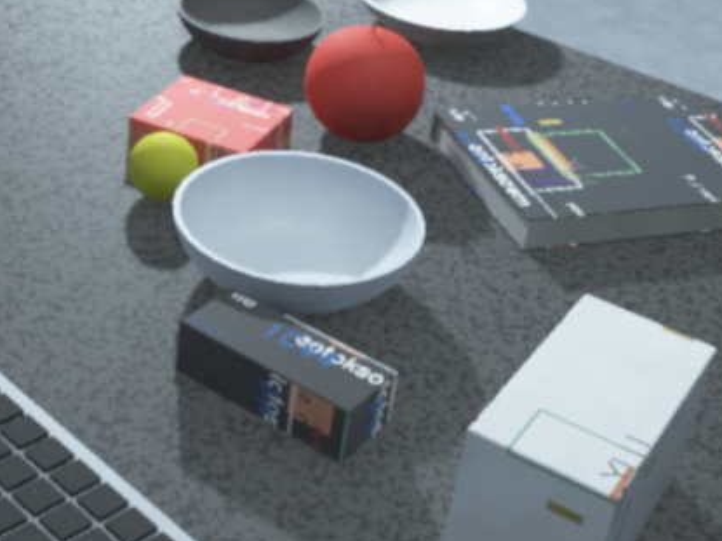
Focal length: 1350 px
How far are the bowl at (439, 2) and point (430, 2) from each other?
0.3 inches.
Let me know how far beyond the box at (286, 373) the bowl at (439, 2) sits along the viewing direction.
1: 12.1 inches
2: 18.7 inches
2
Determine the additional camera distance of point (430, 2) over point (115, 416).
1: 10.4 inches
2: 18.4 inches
2
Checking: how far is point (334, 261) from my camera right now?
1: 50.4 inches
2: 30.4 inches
2
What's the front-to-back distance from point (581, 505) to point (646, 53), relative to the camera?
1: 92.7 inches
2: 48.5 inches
1
